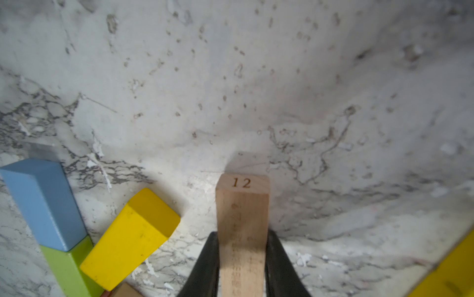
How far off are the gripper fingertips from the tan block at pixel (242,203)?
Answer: Looks like 3.2 cm.
